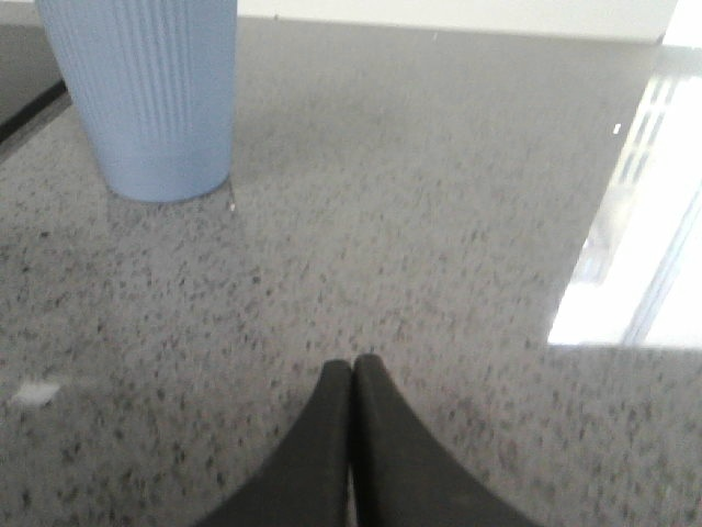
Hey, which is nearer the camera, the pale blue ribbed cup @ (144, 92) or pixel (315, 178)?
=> pale blue ribbed cup @ (144, 92)
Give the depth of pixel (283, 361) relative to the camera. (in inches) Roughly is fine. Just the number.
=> 7
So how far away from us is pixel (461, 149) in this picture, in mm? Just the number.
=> 309
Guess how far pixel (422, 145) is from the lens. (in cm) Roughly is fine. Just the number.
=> 31
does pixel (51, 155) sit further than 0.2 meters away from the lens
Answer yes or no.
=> Yes.
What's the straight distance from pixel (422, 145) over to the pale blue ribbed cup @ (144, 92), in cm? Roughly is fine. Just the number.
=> 16
